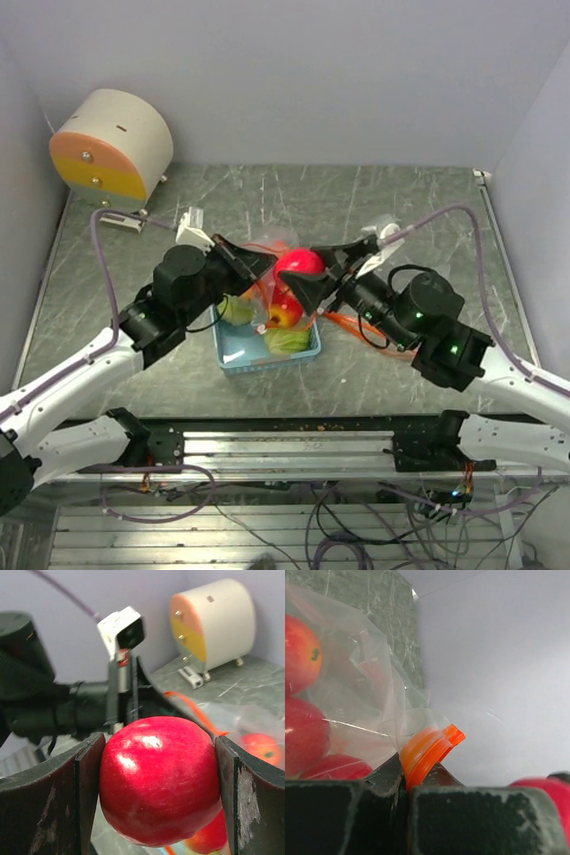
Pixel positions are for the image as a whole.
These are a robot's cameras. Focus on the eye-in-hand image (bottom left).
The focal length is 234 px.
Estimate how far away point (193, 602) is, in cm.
60.0
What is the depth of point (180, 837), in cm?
11.7
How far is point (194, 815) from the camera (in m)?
0.11
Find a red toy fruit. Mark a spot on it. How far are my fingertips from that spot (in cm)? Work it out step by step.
Where the fingertips would meet: at (166, 737), depth ~ 14.9 cm
Red toy fruit: at (158, 781), depth ~ 11.0 cm
Forward = object depth - fingertip depth = 11.0 - 14.9 = -3.9 cm
Right of the fingertips ~ -0.3 cm
Down from the fingertips ~ 1.6 cm
Distance = sqrt(forward**2 + right**2 + down**2) = sqrt((-3.9)**2 + (-0.3)**2 + 1.6**2) = 4.2 cm
